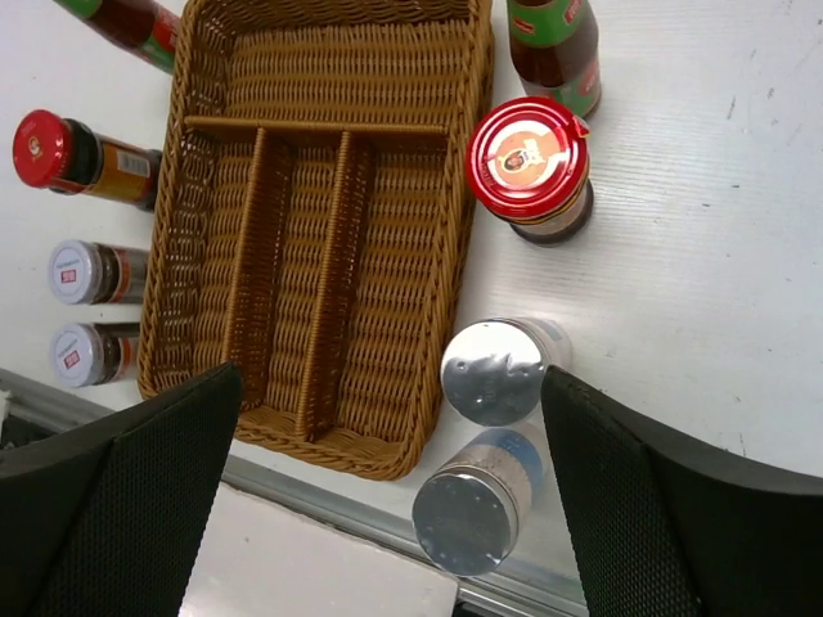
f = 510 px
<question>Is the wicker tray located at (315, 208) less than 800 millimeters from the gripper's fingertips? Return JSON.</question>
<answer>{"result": true}</answer>
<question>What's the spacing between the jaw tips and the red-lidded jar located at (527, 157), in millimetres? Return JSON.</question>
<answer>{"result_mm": 171}</answer>
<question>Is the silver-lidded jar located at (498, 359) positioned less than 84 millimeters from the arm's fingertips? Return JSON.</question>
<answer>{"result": false}</answer>
